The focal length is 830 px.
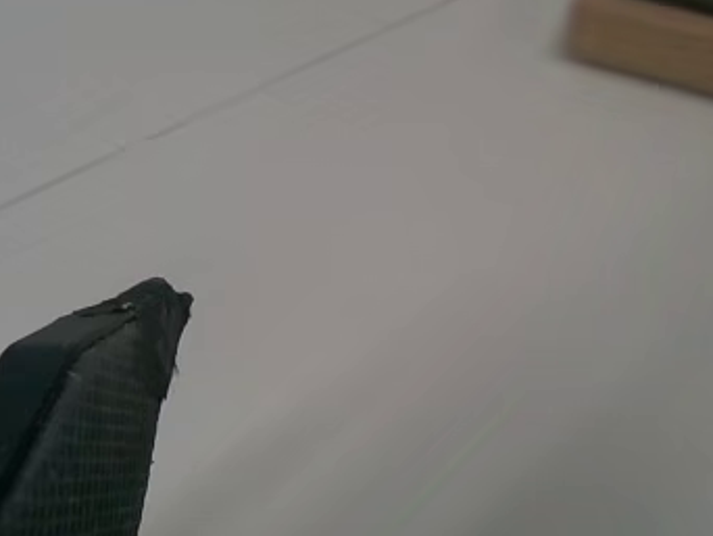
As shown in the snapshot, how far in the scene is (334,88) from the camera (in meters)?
0.263

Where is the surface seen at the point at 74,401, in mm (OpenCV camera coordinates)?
(-25, 12, 73)

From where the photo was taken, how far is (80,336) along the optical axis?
79mm

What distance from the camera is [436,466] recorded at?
6.91 inches

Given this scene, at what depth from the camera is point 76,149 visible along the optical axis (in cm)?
26.0

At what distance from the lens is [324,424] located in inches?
7.19

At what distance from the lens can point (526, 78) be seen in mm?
258

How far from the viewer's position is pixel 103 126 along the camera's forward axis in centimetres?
26.4

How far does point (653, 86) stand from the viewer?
0.252 meters

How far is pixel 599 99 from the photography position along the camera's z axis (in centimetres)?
25.0
